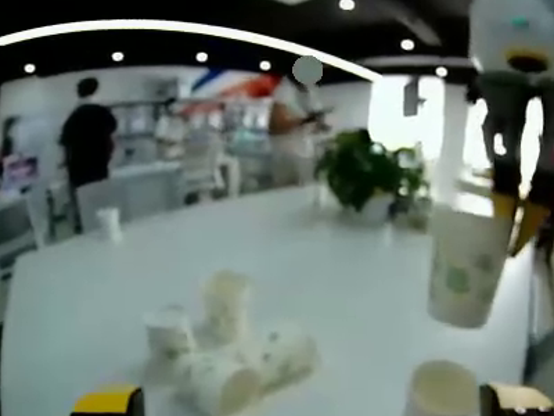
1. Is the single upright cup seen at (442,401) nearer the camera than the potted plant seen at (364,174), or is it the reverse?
The single upright cup is closer to the camera.
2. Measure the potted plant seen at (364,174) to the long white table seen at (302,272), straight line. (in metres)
0.400 metres
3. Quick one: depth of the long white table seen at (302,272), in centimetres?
I'd estimate 60.6 centimetres.
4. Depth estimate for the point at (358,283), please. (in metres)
About 0.557 metres from the camera.
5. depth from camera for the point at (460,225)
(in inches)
6.5 inches or so.
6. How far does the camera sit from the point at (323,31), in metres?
I'd say 3.986 metres.
